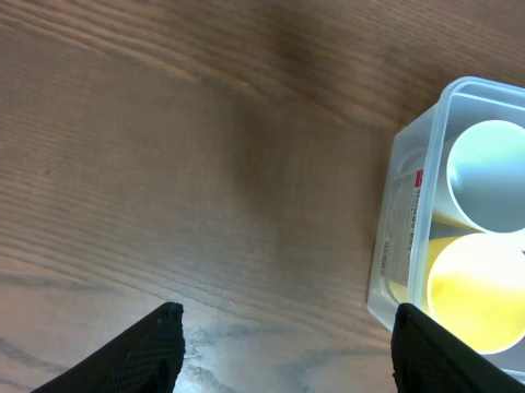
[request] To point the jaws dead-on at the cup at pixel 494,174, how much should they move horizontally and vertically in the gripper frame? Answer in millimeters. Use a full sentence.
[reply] The in-plane displacement from the gripper axis to the cup at pixel 494,174 amounts to 156 millimeters right and 26 millimeters down.
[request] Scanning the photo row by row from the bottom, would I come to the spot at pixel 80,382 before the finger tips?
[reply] Yes.
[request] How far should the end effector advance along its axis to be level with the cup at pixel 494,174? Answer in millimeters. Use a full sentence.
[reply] Moving straight along its axis, the tool tip reaches the level of the cup at pixel 494,174 after 169 millimeters.
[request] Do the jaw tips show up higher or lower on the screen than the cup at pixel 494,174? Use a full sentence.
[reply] In the frame, the jaw tips appear lower than the cup at pixel 494,174.
